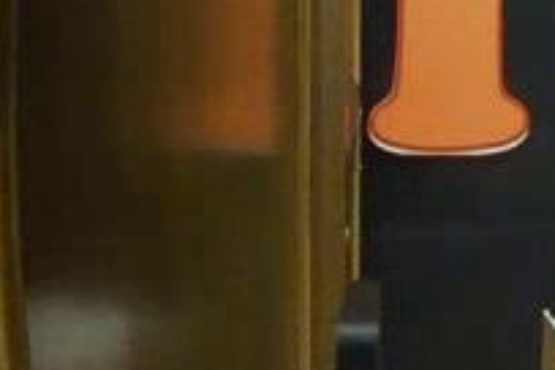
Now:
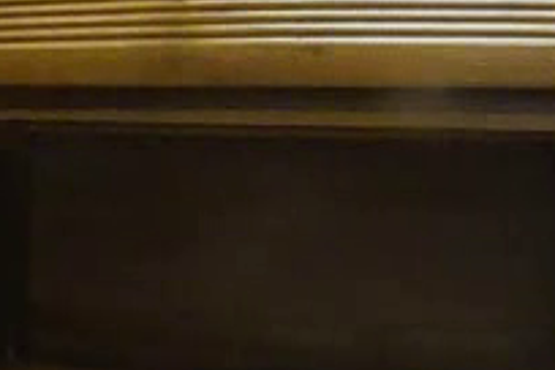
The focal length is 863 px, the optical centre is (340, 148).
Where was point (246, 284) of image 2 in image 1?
hidden
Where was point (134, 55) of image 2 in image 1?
out of view
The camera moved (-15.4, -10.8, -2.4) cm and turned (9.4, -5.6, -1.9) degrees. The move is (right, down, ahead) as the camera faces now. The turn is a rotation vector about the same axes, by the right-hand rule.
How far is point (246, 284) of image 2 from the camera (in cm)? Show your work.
In image 1: hidden, so can't triangulate
Depth by eye ≈ 81.5 cm
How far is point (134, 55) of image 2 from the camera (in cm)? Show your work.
In image 1: out of view, so can't triangulate
Depth by eye ≈ 41.8 cm
